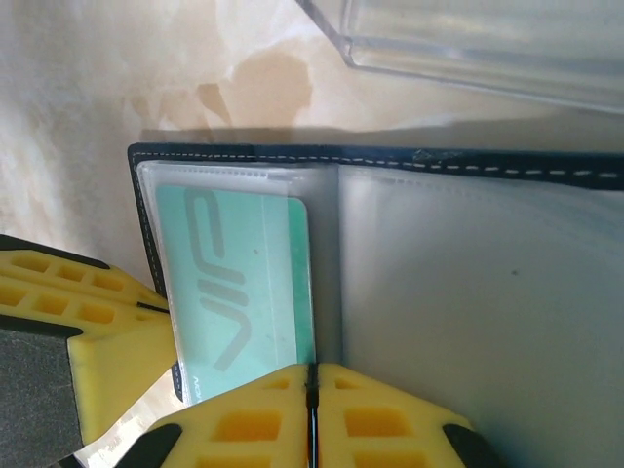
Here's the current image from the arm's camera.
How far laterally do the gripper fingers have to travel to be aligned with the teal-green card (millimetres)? left 19 mm
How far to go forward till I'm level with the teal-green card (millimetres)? 17 mm
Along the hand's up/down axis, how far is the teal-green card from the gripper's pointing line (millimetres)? up 29 mm
